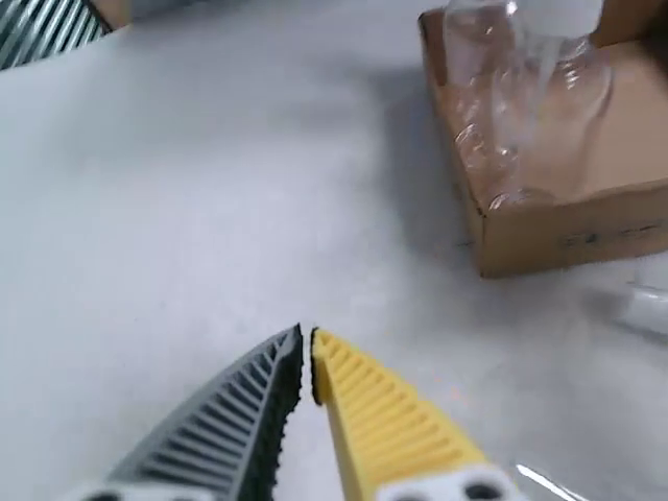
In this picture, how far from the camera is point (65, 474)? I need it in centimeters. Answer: 21.8
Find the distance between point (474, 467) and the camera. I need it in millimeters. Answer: 81
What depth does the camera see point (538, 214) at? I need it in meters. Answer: 0.179
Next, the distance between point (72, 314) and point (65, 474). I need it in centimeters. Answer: 8.5
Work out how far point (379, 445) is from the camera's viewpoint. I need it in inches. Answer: 3.5
